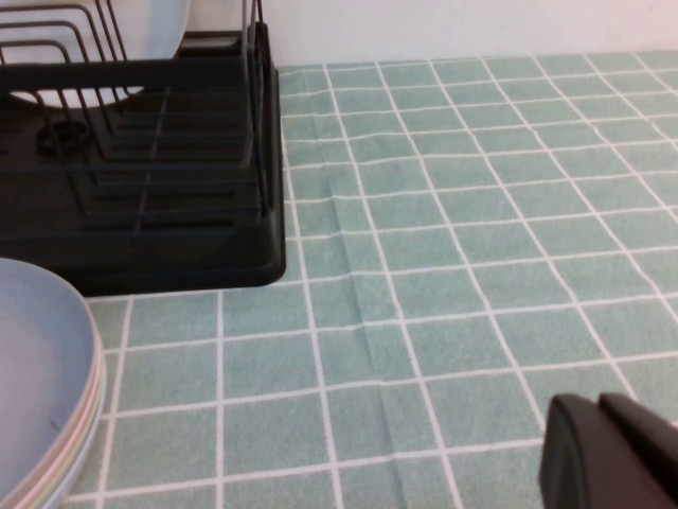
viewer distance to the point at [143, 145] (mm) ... 484
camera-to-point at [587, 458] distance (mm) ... 88
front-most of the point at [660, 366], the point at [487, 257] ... point at [660, 366]
